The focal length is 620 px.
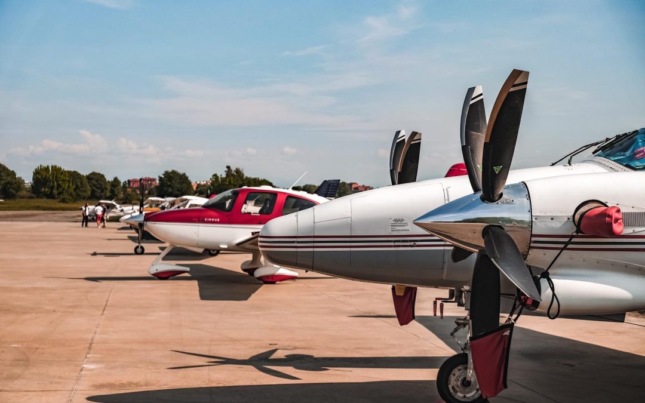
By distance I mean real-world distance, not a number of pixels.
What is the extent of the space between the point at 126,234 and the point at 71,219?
24.4m

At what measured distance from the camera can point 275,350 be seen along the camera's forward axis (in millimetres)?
8008

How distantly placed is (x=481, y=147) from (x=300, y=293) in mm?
8267

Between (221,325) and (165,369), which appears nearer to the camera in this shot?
(165,369)

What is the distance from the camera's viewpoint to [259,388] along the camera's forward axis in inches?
248

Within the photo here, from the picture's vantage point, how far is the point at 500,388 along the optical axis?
498 centimetres

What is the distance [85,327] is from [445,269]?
567cm

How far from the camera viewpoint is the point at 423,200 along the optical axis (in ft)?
21.7

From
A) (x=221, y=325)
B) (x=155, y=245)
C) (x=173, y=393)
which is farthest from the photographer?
(x=155, y=245)

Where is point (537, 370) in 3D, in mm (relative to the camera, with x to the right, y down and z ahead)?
(2501, 1968, 7215)

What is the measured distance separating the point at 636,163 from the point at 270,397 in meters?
4.11

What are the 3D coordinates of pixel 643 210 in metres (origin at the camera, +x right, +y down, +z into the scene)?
(2.70, 0.08, 5.21)

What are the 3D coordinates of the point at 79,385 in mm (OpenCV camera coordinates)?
(-2468, 1865, 6281)

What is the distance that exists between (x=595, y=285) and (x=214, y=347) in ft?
15.9

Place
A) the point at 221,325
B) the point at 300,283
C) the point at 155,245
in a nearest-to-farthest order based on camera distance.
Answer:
the point at 221,325 → the point at 300,283 → the point at 155,245

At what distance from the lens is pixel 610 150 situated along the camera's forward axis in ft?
20.5

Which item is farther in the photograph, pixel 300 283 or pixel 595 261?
pixel 300 283

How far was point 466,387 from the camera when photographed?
5.60 m

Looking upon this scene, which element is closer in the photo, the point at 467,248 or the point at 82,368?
the point at 467,248

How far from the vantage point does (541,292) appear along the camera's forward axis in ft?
17.1

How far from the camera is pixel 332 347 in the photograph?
823cm

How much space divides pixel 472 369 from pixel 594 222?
1672mm

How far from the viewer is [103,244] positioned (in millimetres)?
26688
